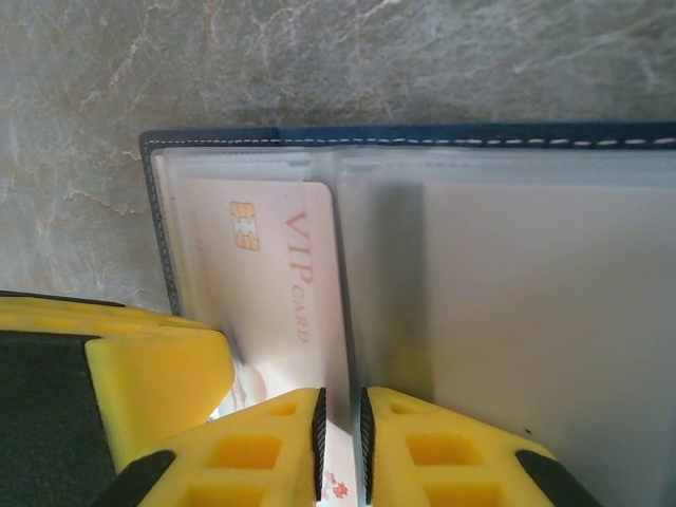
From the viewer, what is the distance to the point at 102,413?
7.7 cm

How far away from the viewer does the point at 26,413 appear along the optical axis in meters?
0.072

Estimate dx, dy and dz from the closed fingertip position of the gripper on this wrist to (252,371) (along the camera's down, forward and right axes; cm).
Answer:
(-0.1, 2.3, -2.5)

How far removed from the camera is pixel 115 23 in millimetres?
129

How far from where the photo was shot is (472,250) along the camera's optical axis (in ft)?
0.229

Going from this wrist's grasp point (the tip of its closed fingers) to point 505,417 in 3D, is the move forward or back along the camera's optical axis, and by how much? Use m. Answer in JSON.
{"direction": "back", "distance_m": 0.019}

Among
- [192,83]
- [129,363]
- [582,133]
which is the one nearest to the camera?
[582,133]

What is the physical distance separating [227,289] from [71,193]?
4.87 inches

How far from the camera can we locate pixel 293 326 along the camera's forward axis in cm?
9.8

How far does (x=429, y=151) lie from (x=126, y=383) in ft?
0.237

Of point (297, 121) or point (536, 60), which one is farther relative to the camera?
point (297, 121)

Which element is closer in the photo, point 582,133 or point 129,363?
point 582,133

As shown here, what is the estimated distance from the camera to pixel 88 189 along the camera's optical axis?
174 mm

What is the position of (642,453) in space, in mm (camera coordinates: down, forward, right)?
(31, 63, 46)

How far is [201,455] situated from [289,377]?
1.68 inches

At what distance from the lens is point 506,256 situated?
67mm

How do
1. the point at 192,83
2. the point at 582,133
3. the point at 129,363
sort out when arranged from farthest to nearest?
the point at 192,83 > the point at 129,363 > the point at 582,133

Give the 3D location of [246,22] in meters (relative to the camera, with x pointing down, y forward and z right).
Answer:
(-0.053, 0.095, -0.022)

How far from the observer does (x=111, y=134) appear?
14.9cm

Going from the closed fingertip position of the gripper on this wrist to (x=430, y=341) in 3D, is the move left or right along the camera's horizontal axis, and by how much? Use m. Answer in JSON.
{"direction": "right", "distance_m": 0.017}

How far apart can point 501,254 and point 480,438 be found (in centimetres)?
3.0

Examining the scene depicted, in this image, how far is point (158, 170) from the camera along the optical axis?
0.392 feet

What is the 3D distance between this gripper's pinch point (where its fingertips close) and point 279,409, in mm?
19

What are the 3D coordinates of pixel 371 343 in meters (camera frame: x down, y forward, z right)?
(0.020, 0.088, 0.006)

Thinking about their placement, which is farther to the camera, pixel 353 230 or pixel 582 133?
pixel 353 230

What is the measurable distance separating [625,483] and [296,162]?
0.080m
